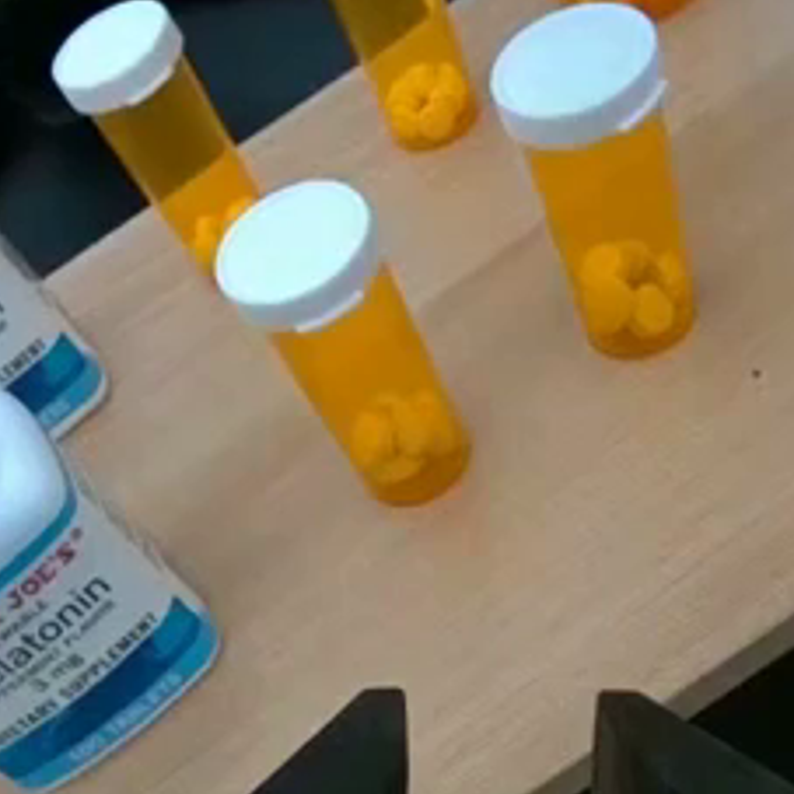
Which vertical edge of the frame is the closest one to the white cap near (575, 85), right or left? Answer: Right.
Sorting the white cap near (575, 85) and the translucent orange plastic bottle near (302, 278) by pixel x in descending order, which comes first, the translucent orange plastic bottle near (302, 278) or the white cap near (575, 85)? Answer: The white cap.
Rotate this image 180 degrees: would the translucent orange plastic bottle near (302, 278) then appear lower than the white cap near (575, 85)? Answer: No.
